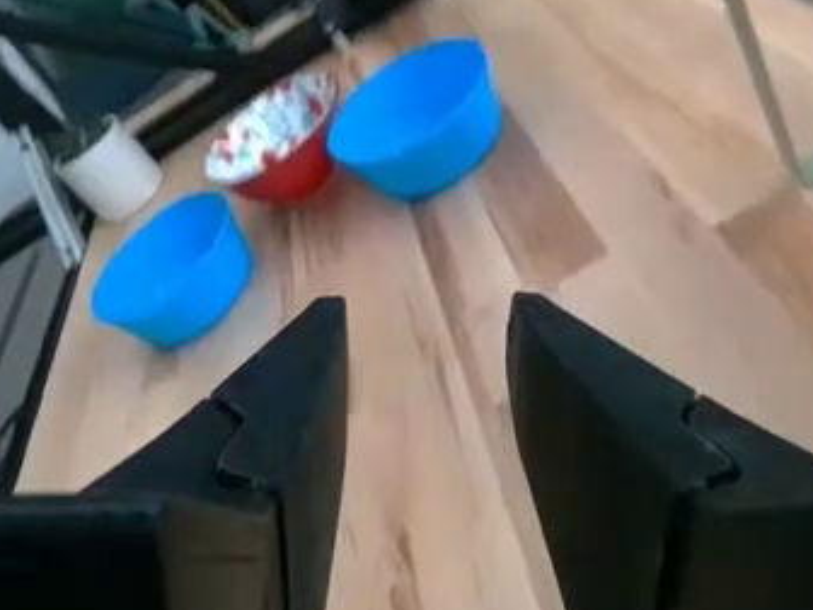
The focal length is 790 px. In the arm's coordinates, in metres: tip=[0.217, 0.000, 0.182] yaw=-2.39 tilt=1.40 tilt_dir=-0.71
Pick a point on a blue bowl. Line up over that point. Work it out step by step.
Blue bowl: pixel (192, 289)
Spot straight below the gripper: below the image
Error right in the image ≈ -0.239 m
Error up in the image ≈ 0.322 m
Image right, in the arm's axes = (cos(yaw), sin(yaw)) = (cos(-2.39), sin(-2.39)) = (-0.731, -0.683)
Image up, in the arm's axes = (-sin(yaw), cos(yaw)) = (0.683, -0.731)
Move = error right · image right + error up · image up = -0.239 · (-0.731, -0.683) + 0.322 · (0.683, -0.731) = (0.395, -0.072) m
Target = tip + move = (0.217, 0.000) + (0.395, -0.072) = (0.612, -0.072) m
Length of the move = √(0.395² + (-0.072)²) = 0.402 m
Lined up before the move (within 0.02 m)? 0.402 ≥ 0.02, so no
